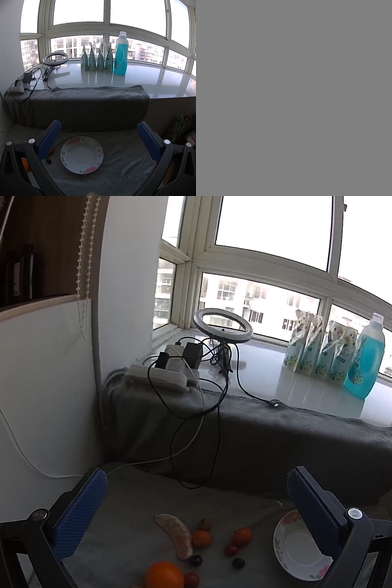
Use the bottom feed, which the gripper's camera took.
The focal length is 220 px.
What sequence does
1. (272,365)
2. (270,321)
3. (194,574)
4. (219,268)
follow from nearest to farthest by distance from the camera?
(194,574), (272,365), (219,268), (270,321)

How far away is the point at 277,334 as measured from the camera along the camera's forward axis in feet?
3.586

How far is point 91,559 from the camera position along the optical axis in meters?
0.267

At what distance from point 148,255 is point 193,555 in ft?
2.389

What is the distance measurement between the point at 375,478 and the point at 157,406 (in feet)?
1.948

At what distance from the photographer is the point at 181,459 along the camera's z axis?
0.474m

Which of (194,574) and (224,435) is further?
(224,435)

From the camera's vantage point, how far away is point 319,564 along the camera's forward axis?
276mm

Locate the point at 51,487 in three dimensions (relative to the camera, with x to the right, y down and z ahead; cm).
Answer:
(-26.6, 17.0, 29.9)

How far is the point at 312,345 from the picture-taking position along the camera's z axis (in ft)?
2.240

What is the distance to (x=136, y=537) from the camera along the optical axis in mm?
332

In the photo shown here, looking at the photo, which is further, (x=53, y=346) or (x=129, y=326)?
(x=129, y=326)

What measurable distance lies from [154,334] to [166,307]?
0.215m

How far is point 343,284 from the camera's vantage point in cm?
83.7

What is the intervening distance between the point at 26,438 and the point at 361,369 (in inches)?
37.00

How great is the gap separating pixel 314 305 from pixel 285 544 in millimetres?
1100

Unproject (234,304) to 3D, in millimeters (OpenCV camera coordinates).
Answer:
(202, -470, 1073)

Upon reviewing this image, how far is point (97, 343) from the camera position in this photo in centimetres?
40.5

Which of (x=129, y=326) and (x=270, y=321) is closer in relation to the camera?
(x=129, y=326)

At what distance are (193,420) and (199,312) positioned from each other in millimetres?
610

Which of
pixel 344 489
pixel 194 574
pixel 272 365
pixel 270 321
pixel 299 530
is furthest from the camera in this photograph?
pixel 270 321

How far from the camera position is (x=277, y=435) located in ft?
1.318

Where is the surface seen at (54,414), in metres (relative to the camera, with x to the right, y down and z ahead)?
(-0.245, 0.036, 0.312)
